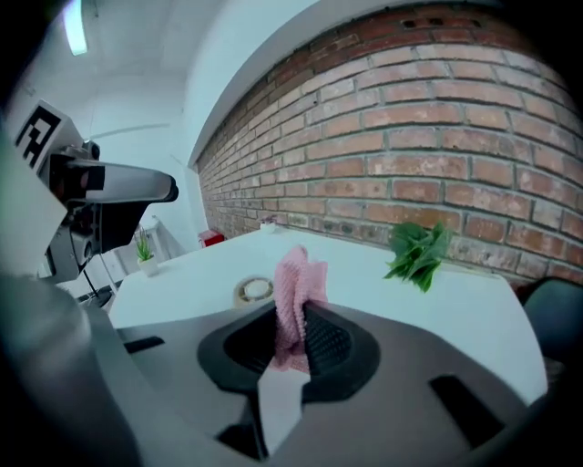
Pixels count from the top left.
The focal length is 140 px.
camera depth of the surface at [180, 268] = 30.0 centimeters
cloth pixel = [300, 292]
